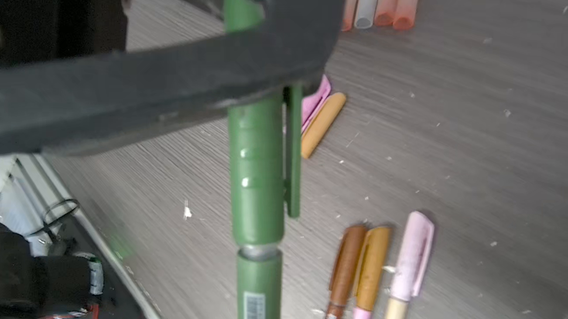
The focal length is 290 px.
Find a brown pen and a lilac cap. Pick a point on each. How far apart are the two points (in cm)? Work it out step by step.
Brown pen: at (353, 235), depth ≈ 22.3 cm
Lilac cap: at (417, 242), depth ≈ 20.3 cm
Gap across the image ≈ 3.8 cm
Depth gap = 22.3 - 20.3 = 2.0 cm
Distance = √(gap across the image² + depth gap²) = √(3.8² + 2.0²) = 4.3 cm
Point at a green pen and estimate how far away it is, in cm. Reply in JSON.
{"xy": [263, 171], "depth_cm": 6.6}
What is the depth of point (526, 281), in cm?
18.1
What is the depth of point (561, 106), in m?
0.19
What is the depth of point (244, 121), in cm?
6.4
